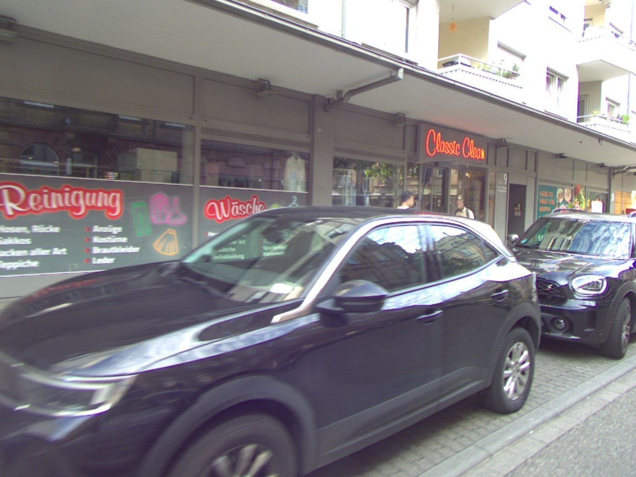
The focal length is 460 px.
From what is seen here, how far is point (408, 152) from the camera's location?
10.6 meters

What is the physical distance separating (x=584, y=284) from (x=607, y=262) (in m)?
0.58

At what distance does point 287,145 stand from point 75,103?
3.51 m

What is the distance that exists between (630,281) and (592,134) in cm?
967

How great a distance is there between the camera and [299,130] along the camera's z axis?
335 inches

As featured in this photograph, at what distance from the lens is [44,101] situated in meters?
5.81

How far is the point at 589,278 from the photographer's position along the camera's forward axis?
5042 mm

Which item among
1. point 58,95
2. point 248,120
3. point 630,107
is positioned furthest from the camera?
point 630,107

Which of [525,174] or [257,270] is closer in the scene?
[257,270]

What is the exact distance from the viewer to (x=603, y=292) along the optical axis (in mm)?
4955

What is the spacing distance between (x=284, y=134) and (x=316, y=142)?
728mm

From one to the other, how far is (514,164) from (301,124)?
818 cm

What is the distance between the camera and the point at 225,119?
7529 mm

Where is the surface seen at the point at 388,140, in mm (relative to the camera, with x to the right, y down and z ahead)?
(1563, -2097, 10147)

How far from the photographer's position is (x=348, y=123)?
933cm

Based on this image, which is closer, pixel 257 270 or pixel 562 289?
pixel 257 270

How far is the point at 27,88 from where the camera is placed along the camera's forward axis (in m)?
5.73

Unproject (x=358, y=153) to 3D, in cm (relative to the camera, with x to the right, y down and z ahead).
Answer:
(84, -170, 951)

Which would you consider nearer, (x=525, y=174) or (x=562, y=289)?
(x=562, y=289)

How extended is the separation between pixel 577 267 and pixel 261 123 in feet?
17.5

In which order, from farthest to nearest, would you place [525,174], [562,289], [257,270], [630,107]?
[630,107]
[525,174]
[562,289]
[257,270]

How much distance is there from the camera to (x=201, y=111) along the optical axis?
285 inches

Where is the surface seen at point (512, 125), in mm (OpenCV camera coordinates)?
(4988, -2794, 11723)
